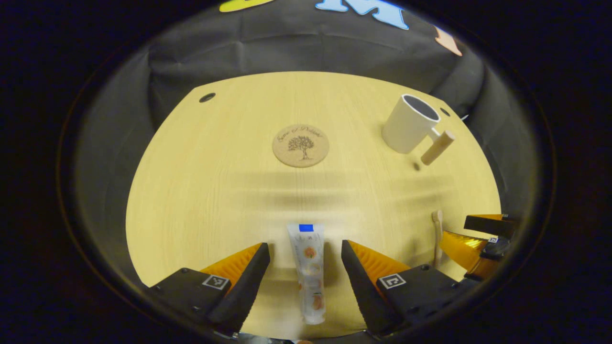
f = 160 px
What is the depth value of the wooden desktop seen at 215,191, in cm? around 19.2 centimeters
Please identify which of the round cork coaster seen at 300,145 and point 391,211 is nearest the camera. point 391,211
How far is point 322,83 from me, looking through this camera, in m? around 0.378 meters
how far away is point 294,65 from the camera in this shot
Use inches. around 20.2 inches
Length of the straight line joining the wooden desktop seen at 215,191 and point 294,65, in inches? around 26.6 inches
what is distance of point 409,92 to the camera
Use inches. around 16.9 inches
